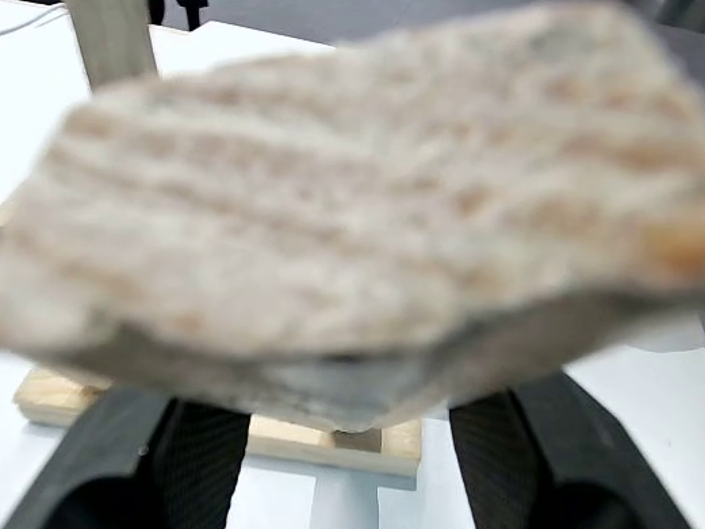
Input: Find the distance between point column 256, row 313 and the camera. I need it in cm. A rough figure will do. Use a full sentence.
Output: Point column 256, row 313 lies at roughly 4 cm from the camera.
Input: How far does the camera sit from point column 27, row 445 (cm)? A rough figure will do. Tell me briefly.
Output: The depth of point column 27, row 445 is 24 cm.
Input: Depth-wise, point column 562, row 196 or point column 351, row 478: which comes first? Use a full sentence.
Output: Weighing point column 562, row 196 against point column 351, row 478 for camera distance, the nearer is point column 562, row 196.
Input: what depth is point column 666, row 321 at
I need it in cm. A rough figure will do. Tell me briefly.
Output: The depth of point column 666, row 321 is 4 cm.
